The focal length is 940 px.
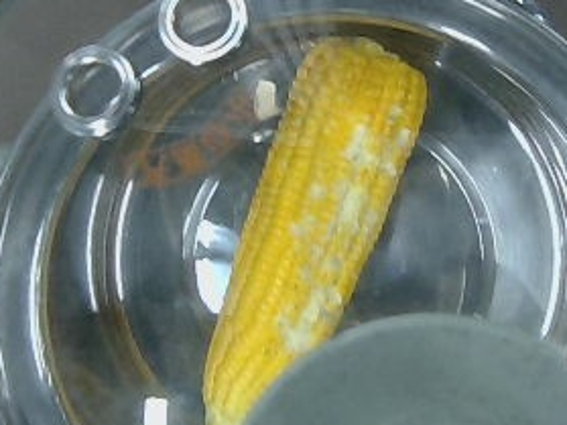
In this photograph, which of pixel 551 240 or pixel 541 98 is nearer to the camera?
pixel 541 98

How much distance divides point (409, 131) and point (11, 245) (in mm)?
149

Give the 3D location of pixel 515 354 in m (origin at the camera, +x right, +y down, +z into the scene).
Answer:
(0.037, 0.023, 0.149)

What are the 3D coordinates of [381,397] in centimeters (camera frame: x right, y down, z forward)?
(1.5, 2.8, 14.5)

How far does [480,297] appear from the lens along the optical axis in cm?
34.9

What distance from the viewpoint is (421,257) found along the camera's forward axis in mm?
358

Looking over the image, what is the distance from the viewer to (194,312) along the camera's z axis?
340 millimetres

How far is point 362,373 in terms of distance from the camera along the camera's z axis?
5.82 inches

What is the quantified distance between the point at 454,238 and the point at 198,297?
9.6cm

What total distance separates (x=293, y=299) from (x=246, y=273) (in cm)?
2.0

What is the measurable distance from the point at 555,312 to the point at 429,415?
204 millimetres

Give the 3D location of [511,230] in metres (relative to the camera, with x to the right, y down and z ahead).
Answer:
(0.080, 0.007, 0.328)

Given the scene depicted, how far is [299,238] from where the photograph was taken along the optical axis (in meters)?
0.343

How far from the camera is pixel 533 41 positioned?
0.274 metres

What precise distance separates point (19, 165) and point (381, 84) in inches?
5.54

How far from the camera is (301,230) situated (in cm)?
34.3

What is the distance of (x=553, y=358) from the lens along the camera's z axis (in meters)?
0.150

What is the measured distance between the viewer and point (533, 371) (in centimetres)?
14.8

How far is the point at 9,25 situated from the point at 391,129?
0.568ft
